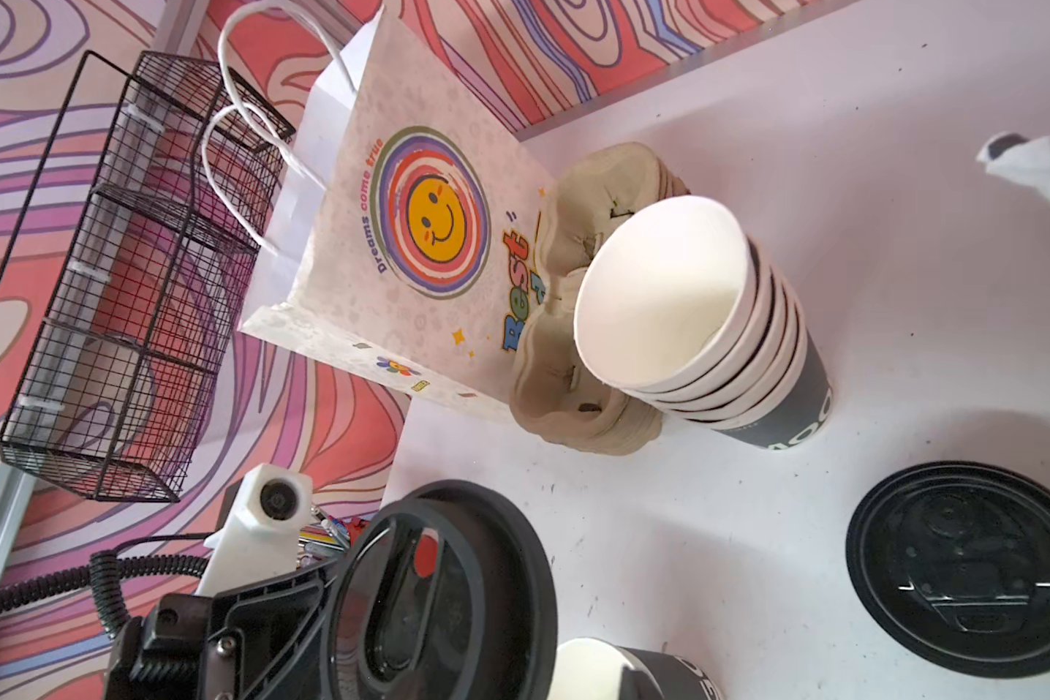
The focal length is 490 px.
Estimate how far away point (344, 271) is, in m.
0.336
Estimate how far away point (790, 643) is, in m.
0.309
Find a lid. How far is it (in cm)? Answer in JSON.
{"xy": [978, 566], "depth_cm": 23.8}
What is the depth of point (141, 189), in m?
0.500
